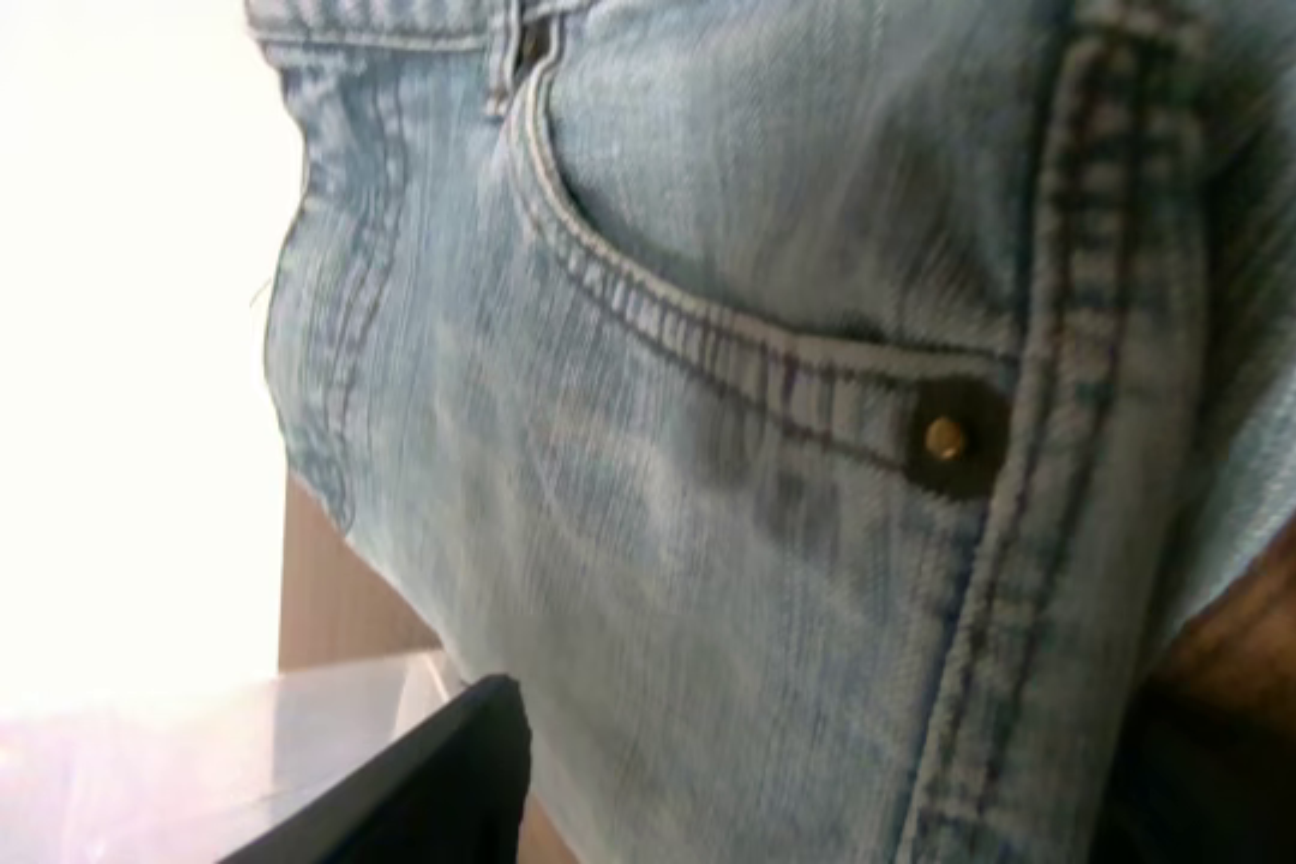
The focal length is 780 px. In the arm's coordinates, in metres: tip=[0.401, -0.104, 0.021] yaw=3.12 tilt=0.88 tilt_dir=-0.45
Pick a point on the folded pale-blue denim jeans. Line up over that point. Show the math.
Folded pale-blue denim jeans: at (723, 483)
Where the gripper would land: (759, 715)
Error right in the picture ≈ -0.009 m
Error up in the picture ≈ 0.028 m
Picture right, in the arm's axes = (cos(yaw), sin(yaw)) = (cos(3.12), sin(3.12)) = (-1.000, 0.022)
Picture up, in the arm's axes = (-sin(yaw), cos(yaw)) = (-0.022, -1.000)
Move = error right × picture right + error up × picture up = -0.009 × (-1.000, 0.022) + 0.028 × (-0.022, -1.000) = (0.008, -0.028) m
Goal = tip + move = (0.401, -0.104) + (0.008, -0.028) = (0.409, -0.132) m
Distance to move = √(0.008² + (-0.028)²) = 0.029 m
Lined up before the move (within 0.02 m)? 0.029 ≥ 0.02, so no
